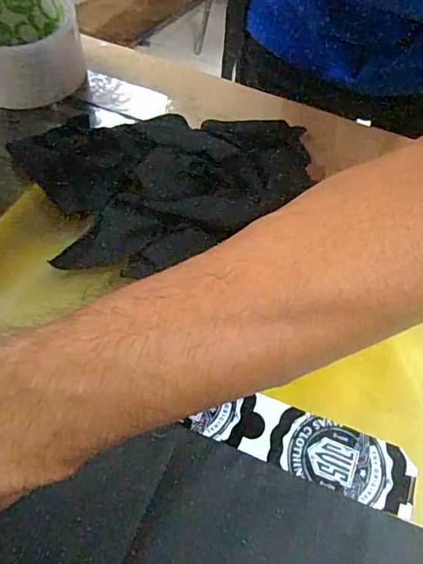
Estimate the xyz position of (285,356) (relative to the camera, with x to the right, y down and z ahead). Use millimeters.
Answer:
(27, 27, 179)

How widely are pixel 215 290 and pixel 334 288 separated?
0.04m

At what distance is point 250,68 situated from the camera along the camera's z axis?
54.6cm

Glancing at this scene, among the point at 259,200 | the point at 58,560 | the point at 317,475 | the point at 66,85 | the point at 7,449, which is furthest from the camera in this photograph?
the point at 66,85

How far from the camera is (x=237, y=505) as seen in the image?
22.6 centimetres

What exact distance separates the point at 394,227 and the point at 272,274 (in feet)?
0.16

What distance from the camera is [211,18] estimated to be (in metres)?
1.72

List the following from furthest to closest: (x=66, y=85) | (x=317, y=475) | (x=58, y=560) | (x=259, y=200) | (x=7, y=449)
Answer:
(x=66, y=85) → (x=259, y=200) → (x=317, y=475) → (x=58, y=560) → (x=7, y=449)

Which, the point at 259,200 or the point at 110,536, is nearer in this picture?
the point at 110,536

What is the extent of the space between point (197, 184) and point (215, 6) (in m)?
1.69

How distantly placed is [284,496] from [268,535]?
17mm

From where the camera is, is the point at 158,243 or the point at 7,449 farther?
the point at 158,243

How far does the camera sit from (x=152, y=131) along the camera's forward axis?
321mm

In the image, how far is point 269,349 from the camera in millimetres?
177

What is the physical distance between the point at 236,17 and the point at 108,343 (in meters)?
0.47

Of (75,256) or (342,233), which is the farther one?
(75,256)

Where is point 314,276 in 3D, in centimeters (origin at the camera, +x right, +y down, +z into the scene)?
(3.8, -0.2, 17.7)

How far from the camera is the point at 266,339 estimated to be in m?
0.18

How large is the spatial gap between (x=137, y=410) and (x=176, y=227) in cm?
13.9

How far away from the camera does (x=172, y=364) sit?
172mm

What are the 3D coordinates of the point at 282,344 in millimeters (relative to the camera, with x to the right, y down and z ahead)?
(26, 22, 177)

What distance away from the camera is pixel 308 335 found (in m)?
0.18

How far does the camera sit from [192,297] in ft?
0.58
